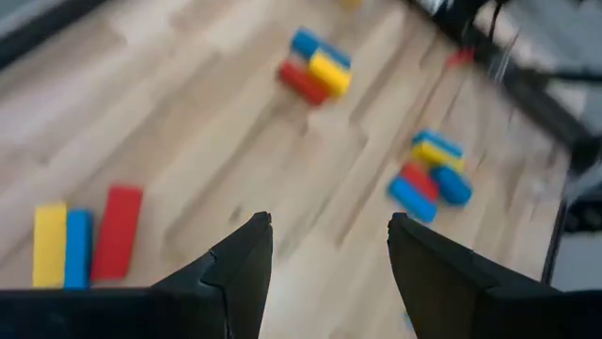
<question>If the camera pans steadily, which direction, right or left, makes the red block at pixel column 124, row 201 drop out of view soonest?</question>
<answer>right</answer>
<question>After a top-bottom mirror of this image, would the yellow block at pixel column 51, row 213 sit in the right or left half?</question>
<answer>left</answer>
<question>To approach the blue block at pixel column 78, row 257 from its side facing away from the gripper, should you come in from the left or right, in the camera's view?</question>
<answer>left</answer>
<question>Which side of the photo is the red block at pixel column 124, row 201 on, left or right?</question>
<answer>left</answer>
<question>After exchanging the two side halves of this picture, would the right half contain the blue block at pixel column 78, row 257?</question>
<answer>yes</answer>
